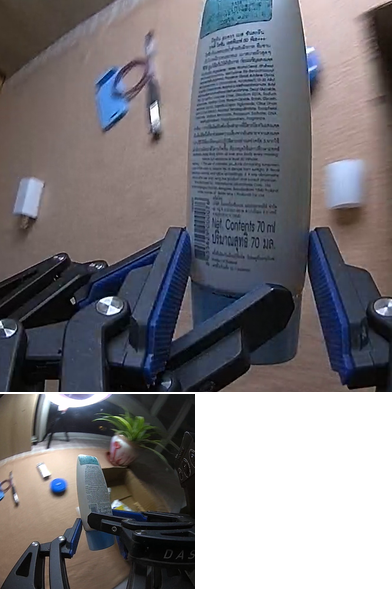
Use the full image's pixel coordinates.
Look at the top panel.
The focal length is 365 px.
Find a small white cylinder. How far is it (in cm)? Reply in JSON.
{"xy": [344, 184], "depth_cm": 21.7}
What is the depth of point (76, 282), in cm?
12.7
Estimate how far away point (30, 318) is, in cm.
10.9
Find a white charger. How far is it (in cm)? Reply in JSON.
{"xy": [29, 201], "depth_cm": 38.7}
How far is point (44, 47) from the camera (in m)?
0.595
